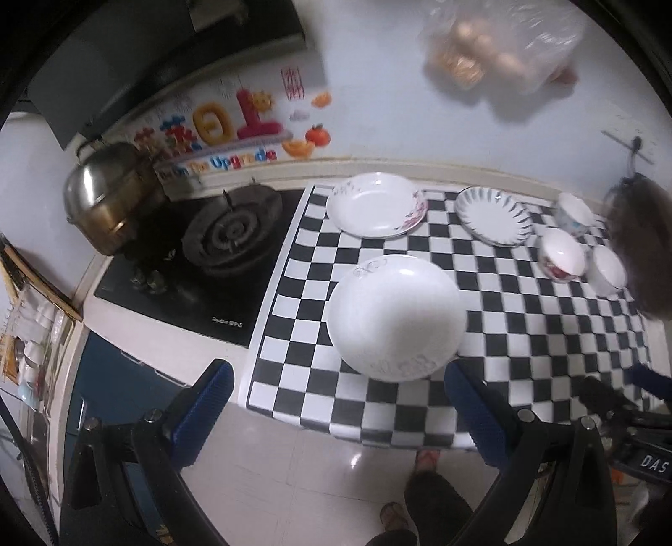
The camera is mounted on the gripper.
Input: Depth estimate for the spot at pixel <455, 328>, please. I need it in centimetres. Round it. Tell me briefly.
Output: 36cm from the camera.
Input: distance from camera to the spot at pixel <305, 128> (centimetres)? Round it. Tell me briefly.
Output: Approximately 52cm.
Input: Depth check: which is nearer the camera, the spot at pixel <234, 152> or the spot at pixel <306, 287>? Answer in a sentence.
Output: The spot at pixel <306, 287> is closest.
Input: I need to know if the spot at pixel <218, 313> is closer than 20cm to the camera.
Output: no
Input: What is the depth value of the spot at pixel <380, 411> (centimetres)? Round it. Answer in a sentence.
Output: I'd say 33cm.
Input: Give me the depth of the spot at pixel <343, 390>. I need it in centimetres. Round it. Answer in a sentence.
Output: It's roughly 35cm from the lens.
